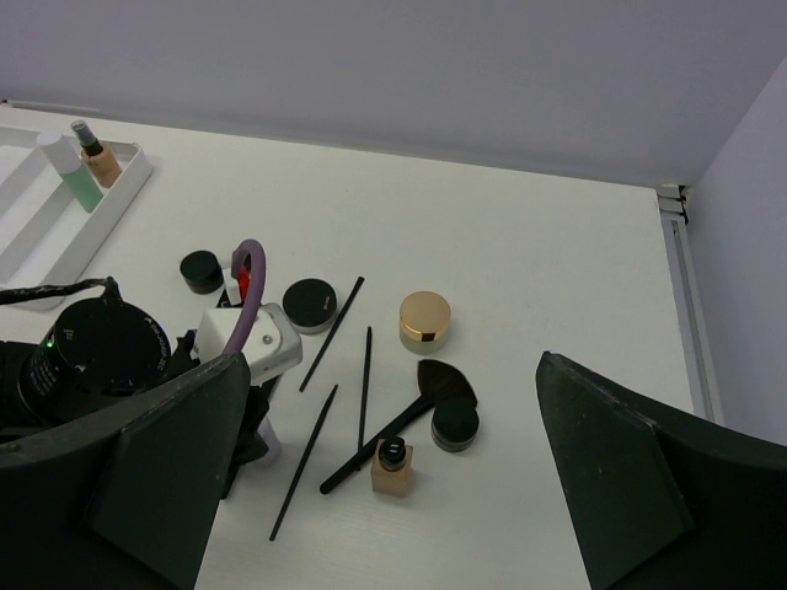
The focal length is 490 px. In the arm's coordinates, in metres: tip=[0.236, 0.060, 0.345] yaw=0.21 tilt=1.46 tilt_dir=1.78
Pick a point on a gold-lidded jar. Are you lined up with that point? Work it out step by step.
Gold-lidded jar: pixel (424, 312)
Going straight down, the gripper lands at: (393, 535)
Offset right in the image ≈ 0.034 m
Offset up in the image ≈ 0.212 m
Image right, in the arm's axes = (cos(yaw), sin(yaw)) = (cos(0.21), sin(0.21)) = (0.978, 0.208)
Image up, in the arm's axes = (-sin(yaw), cos(yaw)) = (-0.208, 0.978)
Move = offset right * image right + offset up * image up = 0.034 * (0.978, 0.208) + 0.212 * (-0.208, 0.978) = (-0.011, 0.214) m
New position = tip + move = (0.236, 0.060) + (-0.011, 0.214) = (0.225, 0.274) m
Distance to move = sqrt((-0.011)^2 + 0.214^2) = 0.214 m
Lined up (within 0.02 m)? 0.214 >= 0.02, so no
